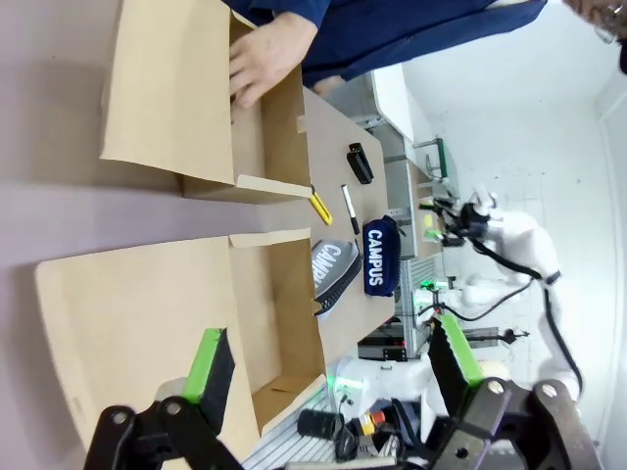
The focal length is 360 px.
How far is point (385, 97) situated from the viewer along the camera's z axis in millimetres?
1399

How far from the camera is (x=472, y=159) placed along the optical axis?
10.586ft

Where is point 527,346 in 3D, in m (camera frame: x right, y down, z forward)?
(2.012, 0.995, 2.822)

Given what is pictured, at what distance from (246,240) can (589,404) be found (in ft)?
12.768

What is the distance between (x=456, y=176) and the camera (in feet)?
8.417

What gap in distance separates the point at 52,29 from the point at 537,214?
11.676 ft

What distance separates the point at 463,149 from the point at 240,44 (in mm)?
3341

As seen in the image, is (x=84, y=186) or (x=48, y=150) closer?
(x=48, y=150)

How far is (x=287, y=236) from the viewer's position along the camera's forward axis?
0.464 metres

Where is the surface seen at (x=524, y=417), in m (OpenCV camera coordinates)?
(0.063, 0.053, 0.083)

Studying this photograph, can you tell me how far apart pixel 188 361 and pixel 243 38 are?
0.388 m

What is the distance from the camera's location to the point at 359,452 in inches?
42.92

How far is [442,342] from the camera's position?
0.406ft

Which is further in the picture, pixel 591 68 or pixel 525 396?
pixel 591 68

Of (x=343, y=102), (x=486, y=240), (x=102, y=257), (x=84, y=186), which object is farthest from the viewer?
(x=343, y=102)

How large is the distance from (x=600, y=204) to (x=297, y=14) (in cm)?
343.9

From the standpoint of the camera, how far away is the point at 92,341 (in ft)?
0.774

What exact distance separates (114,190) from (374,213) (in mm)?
814

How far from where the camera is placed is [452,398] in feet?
0.352

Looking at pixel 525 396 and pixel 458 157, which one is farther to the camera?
pixel 458 157

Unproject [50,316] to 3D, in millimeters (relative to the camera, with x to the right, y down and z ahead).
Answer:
(-200, 58, 214)

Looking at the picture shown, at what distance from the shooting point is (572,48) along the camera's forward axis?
73.90 inches

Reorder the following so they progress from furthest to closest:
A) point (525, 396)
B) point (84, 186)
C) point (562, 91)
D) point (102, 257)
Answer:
point (562, 91), point (84, 186), point (102, 257), point (525, 396)
